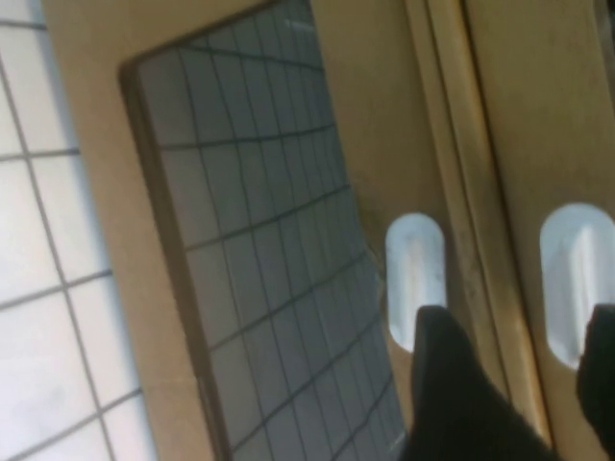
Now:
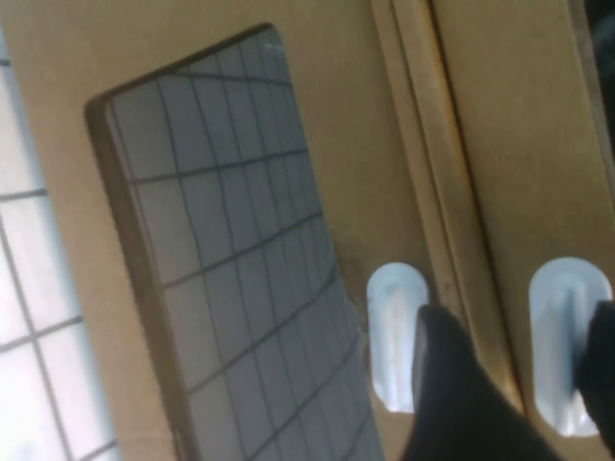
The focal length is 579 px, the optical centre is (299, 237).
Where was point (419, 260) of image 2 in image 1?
[436, 210]
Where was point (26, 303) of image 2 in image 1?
[58, 256]
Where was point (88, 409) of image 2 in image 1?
[115, 359]
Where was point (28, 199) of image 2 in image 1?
[61, 157]
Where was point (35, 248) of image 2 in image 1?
[66, 204]
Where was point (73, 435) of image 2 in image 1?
[100, 382]
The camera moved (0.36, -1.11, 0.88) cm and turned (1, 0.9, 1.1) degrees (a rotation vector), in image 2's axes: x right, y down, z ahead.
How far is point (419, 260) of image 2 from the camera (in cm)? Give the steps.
Same point in image 1: (436, 210)
Lens distortion: small
With the camera's turn undone = (436, 210) rotated by (-1, -0.9, -1.1) degrees = (426, 218)
Parallax in y = 218 − 260 = -42 px
Pixels from centre = 218 − 237 = -19 px
Depth = (focal length × move down − pixels from centre × move ahead) ÷ parallax = (579 × (-1.11) − (-19) × 0.88) ÷ (-42) = (-642.69 − (-16.72)) ÷ (-42) = -625.97 ÷ (-42) = 14.9 cm
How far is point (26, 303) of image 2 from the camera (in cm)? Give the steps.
Same point in image 1: (58, 256)
Lens distortion: small
With the camera's turn undone = (58, 256) rotated by (-1, -0.9, -1.1) degrees = (48, 271)
Parallax in y = 271 − 303 = -32 px
Pixels from centre = 271 − 237 = 34 px
Depth = (focal length × move down − pixels from centre × move ahead) ÷ parallax = (579 × (-1.11) − 34 × 0.88) ÷ (-32) = (-642.69 − 29.92) ÷ (-32) = -672.61 ÷ (-32) = 21.0 cm
